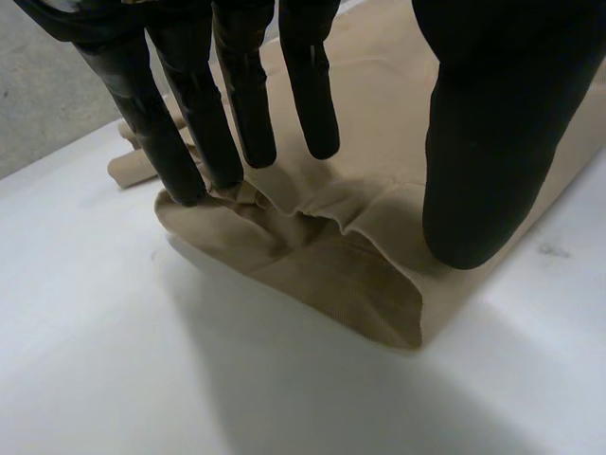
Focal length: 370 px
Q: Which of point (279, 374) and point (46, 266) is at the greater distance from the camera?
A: point (46, 266)
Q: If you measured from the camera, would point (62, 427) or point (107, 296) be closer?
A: point (62, 427)
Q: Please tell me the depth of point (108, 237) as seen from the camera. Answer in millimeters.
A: 360
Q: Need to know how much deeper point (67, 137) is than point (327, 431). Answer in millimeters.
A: 402
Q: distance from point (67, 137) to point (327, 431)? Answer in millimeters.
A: 628
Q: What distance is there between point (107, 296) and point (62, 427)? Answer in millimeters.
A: 101
